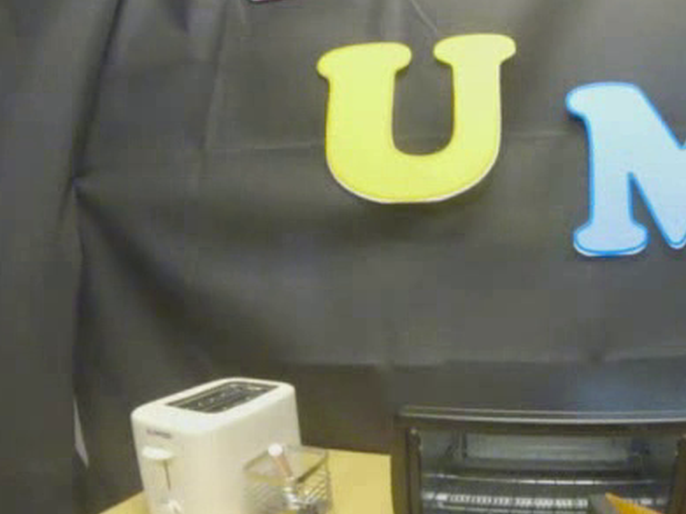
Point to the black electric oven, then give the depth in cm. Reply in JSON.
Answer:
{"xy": [578, 469], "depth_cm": 62.6}

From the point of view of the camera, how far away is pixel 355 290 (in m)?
0.937

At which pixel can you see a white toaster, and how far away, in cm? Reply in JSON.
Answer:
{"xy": [211, 453], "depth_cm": 58.7}

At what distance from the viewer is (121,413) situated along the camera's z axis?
1016 millimetres

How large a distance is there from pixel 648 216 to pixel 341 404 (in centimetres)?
62.6

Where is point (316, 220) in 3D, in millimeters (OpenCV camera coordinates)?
(-46, -72, 962)

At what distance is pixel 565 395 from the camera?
1.738 feet

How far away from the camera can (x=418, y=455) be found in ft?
1.753

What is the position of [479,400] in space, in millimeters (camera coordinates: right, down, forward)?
(135, 167, 539)

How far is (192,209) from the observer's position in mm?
1032

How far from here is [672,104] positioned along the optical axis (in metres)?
0.792

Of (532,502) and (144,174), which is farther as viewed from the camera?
(144,174)

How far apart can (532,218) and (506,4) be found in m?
0.454

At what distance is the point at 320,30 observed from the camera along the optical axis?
994 mm

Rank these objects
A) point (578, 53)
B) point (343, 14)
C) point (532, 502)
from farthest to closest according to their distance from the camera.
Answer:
1. point (343, 14)
2. point (578, 53)
3. point (532, 502)

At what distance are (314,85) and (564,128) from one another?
0.452m

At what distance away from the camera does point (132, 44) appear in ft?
3.533

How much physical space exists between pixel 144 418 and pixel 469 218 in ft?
1.946
